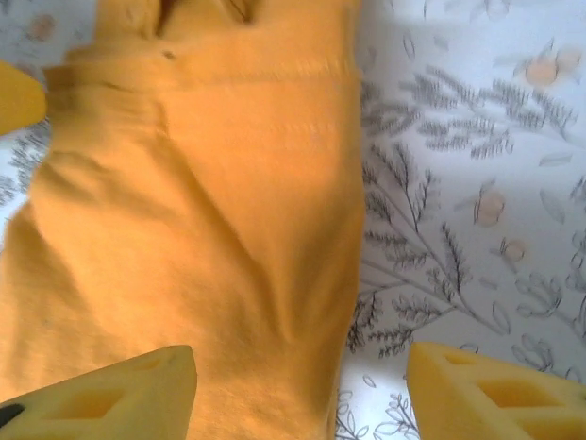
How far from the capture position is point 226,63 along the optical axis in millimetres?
145

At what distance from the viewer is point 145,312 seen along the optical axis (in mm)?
144

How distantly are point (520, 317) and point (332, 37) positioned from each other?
0.410 feet

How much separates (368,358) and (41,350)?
13.0 centimetres

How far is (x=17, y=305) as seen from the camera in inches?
6.01

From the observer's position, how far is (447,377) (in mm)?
71

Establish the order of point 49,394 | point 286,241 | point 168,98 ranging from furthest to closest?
point 168,98
point 286,241
point 49,394

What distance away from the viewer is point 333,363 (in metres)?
0.133

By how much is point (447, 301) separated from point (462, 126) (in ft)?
0.240

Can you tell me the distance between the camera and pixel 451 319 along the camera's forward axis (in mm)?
141

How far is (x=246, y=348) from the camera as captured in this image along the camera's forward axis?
0.136 meters

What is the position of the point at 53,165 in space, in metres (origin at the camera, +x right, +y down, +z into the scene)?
(-0.115, -0.026, 0.176)

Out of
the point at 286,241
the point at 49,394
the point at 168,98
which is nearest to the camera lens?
the point at 49,394

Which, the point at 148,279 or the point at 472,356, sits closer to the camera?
the point at 472,356

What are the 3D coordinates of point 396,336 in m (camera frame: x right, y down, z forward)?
(0.041, 0.046, 0.144)

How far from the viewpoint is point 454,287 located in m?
0.143

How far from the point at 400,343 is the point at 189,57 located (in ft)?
0.472

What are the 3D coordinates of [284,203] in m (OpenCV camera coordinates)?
(-0.003, -0.006, 0.136)

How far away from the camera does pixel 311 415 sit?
0.130 metres

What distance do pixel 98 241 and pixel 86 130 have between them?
56 mm

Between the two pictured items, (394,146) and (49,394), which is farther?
(394,146)

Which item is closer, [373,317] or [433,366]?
[433,366]
